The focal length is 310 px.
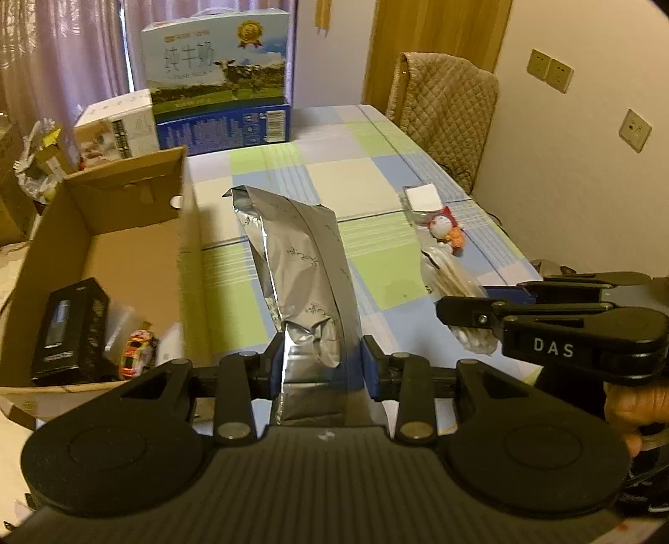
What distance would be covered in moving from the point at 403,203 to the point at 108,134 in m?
0.60

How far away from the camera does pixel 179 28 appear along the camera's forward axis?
1.253 feet

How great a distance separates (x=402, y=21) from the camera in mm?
647

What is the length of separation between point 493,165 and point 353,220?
2.692 feet

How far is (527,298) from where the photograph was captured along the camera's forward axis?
17.1cm

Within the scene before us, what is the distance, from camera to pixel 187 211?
33.0cm

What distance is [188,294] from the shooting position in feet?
0.86

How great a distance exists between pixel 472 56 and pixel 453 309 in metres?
1.02

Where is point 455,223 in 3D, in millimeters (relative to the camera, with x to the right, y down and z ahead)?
(207, -65, 466)

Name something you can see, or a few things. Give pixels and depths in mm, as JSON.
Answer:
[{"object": "quilted cover", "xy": [448, 109], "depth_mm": 855}, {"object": "toy car", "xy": [136, 358], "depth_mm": 282}, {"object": "checked cloth", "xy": [356, 176], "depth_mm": 587}, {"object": "black box", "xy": [67, 331], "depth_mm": 239}, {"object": "white box", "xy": [121, 126], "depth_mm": 480}]

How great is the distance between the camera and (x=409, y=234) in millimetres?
496

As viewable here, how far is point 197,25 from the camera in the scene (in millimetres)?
391

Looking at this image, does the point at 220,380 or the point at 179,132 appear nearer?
the point at 220,380

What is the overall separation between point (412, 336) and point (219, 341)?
0.774 feet

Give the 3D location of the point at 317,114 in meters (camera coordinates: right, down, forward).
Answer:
(-0.023, -0.397, 0.761)

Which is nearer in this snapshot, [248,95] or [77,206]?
[77,206]

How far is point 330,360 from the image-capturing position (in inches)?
4.61

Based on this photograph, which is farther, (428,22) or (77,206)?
(428,22)
